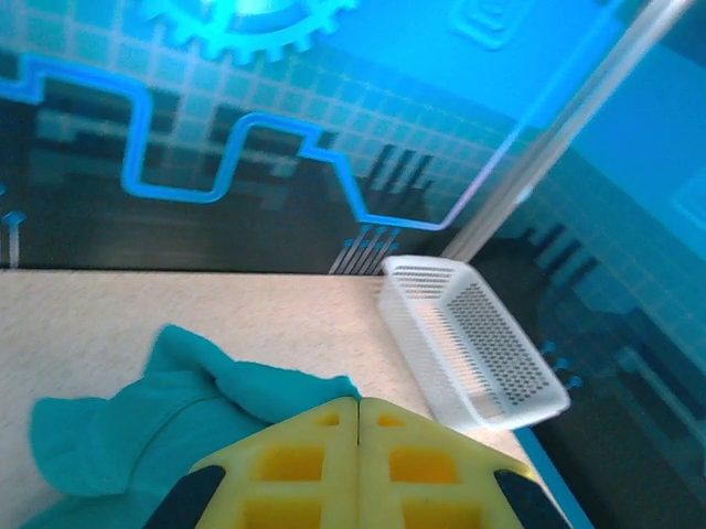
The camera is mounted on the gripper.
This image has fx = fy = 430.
depth of the basket at (474, 342) (inches) ... 35
depth of the surface at (220, 260) (inches) ... 28
depth of the surface at (203, 514) (inches) ... 2
